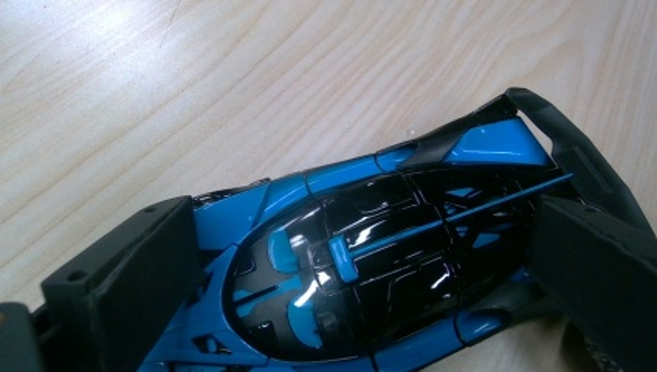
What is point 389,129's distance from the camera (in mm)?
144

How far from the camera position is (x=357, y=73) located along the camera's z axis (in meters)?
0.155

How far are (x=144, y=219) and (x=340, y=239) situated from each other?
46 millimetres

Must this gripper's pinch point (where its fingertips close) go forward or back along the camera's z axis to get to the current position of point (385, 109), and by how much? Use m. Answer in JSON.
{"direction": "forward", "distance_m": 0.035}

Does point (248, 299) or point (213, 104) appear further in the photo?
point (213, 104)

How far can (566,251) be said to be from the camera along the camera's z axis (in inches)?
2.82

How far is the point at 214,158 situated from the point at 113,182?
0.038 meters

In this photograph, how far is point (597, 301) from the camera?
6.5 centimetres

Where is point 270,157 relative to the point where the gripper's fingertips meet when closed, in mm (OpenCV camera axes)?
(-33, -19, 21)

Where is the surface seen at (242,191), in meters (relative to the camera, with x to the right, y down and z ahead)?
(-0.026, 0.002, 0.101)

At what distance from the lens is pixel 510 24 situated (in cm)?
17.7

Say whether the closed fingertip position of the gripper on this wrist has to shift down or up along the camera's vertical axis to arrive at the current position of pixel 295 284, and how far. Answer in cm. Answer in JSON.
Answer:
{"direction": "down", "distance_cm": 1.9}

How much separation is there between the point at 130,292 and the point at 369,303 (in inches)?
2.12

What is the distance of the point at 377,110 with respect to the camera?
5.81 inches

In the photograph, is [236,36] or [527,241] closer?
[527,241]

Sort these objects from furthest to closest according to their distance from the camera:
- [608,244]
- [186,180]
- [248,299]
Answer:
[186,180], [248,299], [608,244]

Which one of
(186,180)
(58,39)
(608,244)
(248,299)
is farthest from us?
(58,39)

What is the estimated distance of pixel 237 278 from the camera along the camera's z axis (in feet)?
0.279

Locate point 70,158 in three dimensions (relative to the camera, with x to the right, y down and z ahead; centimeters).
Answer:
(-9.9, -1.1, 12.8)

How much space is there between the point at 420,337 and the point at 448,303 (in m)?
0.012

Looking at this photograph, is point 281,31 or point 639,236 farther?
point 281,31

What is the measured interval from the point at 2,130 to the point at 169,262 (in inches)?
4.57

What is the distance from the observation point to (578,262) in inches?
2.69

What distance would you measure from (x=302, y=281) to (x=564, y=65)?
0.171 m

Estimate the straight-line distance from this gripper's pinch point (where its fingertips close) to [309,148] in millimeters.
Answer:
38

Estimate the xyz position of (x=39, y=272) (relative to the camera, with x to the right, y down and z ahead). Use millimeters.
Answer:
(-96, 29, 111)

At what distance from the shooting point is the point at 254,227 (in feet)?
0.323
